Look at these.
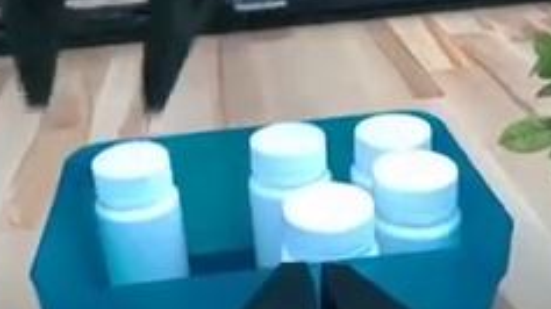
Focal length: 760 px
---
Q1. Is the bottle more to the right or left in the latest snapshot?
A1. Left

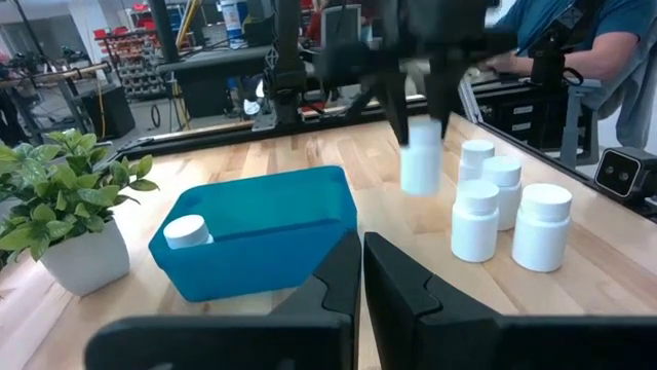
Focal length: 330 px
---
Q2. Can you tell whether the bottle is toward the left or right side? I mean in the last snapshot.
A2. Right

